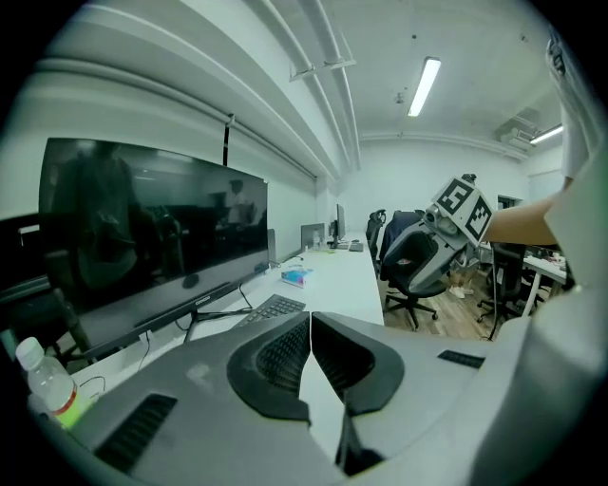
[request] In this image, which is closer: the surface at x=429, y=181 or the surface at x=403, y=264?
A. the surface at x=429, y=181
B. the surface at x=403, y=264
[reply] B. the surface at x=403, y=264
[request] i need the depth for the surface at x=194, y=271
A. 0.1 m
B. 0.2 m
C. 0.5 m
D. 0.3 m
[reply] D. 0.3 m
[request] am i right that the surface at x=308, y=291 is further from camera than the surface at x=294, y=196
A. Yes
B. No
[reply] B. No
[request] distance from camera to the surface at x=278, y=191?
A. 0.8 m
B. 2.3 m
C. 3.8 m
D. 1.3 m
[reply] D. 1.3 m
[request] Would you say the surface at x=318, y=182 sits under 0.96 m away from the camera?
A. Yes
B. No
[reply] B. No
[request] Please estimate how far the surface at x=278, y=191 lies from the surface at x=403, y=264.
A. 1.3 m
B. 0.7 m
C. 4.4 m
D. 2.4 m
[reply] A. 1.3 m
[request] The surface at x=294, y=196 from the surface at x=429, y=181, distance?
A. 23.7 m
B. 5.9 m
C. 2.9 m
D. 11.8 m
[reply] C. 2.9 m
